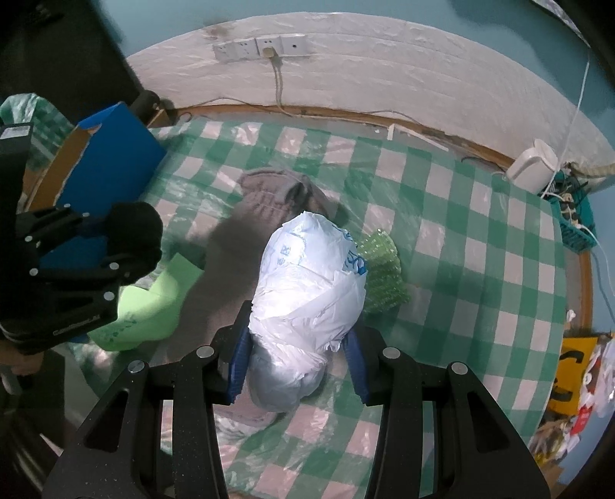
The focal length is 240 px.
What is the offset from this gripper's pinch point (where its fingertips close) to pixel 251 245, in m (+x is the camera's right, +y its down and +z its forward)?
(-0.037, -0.039, 0.051)

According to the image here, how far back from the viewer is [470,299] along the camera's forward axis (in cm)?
19.2

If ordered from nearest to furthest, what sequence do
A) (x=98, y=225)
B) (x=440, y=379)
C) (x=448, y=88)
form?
(x=440, y=379) → (x=98, y=225) → (x=448, y=88)

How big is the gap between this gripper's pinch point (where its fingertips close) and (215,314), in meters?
0.073

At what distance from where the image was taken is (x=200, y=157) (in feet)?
0.896

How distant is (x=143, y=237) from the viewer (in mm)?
151

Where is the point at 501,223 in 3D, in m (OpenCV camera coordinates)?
(0.240, -0.029, 0.202)

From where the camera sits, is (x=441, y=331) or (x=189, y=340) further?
(x=441, y=331)

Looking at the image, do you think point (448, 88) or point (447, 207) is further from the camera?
point (448, 88)

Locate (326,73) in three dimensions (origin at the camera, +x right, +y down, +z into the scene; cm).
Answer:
(9.1, -56.2, 60.6)

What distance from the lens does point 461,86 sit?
17.97 inches

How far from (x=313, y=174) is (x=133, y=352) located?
0.285 meters

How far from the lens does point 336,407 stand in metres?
0.176

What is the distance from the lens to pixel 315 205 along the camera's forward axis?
199 millimetres

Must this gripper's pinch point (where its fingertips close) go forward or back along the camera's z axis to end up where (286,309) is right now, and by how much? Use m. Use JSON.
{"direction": "back", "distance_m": 0.042}

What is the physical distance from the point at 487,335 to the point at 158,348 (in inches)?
13.46

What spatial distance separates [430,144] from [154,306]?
34.77 inches

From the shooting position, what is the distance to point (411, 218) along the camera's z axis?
0.225m

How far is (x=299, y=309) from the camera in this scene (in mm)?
86

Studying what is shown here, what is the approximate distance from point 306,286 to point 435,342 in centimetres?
17.9

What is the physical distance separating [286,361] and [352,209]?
18.1 cm

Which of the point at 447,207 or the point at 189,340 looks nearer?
the point at 189,340

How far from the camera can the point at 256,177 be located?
0.201m

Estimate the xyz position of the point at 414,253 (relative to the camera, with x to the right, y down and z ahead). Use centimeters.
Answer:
(11.7, 0.5, 21.7)

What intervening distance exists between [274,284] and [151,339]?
0.180 m

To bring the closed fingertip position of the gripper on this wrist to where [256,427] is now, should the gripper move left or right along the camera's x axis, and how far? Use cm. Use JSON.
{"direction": "left", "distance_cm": 2.9}

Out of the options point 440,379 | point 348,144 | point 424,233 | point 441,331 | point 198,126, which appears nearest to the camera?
point 440,379
